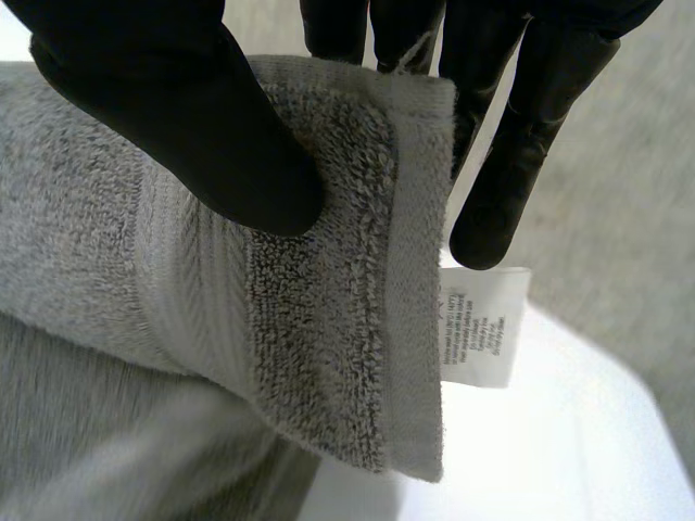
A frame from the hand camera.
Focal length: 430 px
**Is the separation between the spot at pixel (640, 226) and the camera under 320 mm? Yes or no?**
no

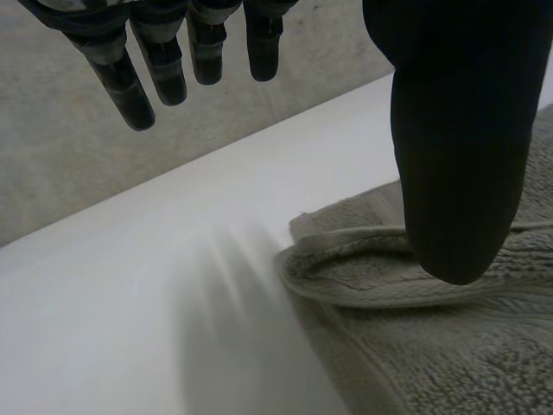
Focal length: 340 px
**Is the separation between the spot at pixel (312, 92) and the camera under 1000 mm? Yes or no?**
yes

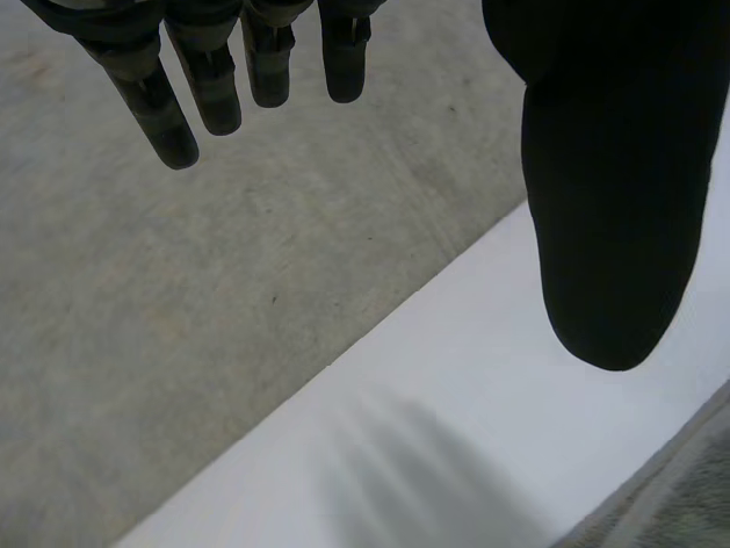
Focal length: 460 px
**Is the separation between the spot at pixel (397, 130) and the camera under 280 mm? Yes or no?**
no

